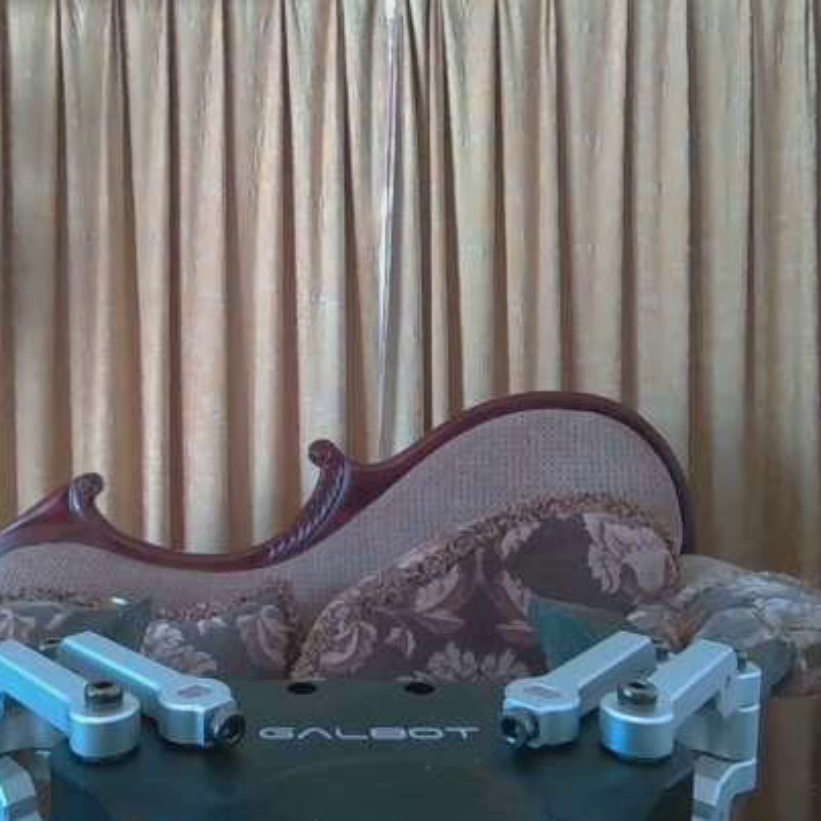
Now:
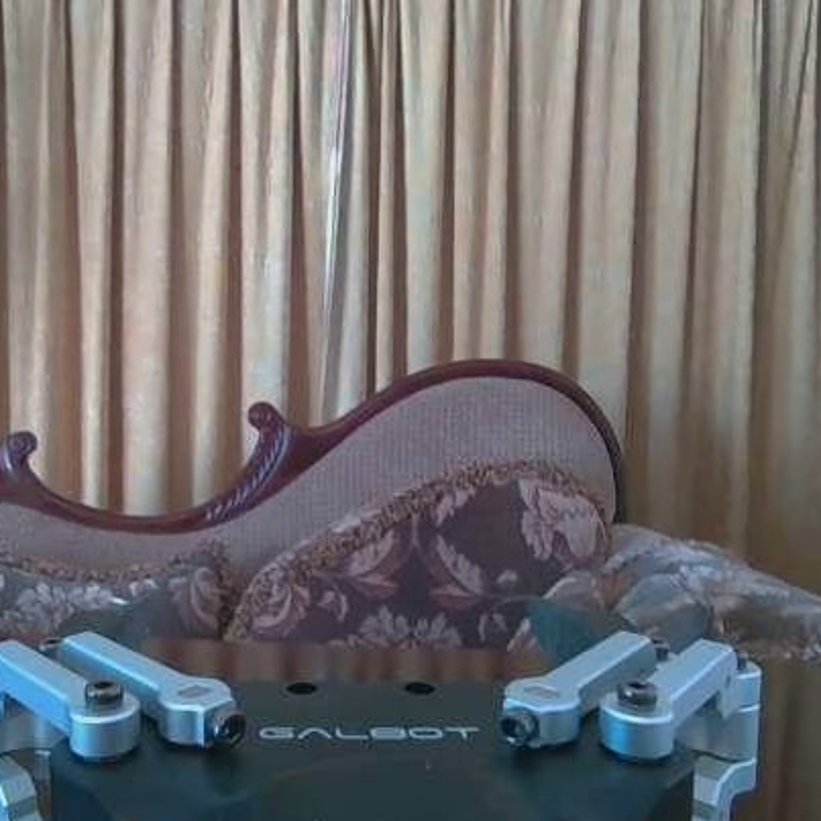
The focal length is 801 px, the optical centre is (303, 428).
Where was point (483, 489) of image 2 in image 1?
[548, 523]
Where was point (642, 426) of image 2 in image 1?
[707, 455]
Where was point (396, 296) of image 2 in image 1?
[450, 330]
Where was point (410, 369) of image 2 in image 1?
[467, 403]
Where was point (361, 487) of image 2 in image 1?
[423, 523]
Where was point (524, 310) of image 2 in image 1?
[580, 340]
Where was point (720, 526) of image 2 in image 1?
[793, 557]
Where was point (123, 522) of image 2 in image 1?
[187, 560]
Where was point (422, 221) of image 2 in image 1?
[474, 254]
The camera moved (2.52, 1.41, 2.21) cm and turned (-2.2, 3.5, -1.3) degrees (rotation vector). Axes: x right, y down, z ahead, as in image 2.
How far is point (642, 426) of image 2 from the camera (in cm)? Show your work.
Same point in image 1: (707, 455)
Lens distortion: small
Without the rotation = (707, 455) rotated by (2.2, -3.5, 1.3) degrees = (647, 432)
Shift in y = 432 − 426 = 6 px, too small to triangulate
Depth ≈ 234.0 cm
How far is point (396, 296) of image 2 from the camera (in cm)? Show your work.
Same point in image 1: (450, 330)
Lens distortion: small
Without the rotation = (450, 330) rotated by (2.2, -3.5, 1.3) degrees = (403, 302)
Shift in x = 403 − 396 = 7 px, too small to triangulate
Depth ≈ 234.8 cm
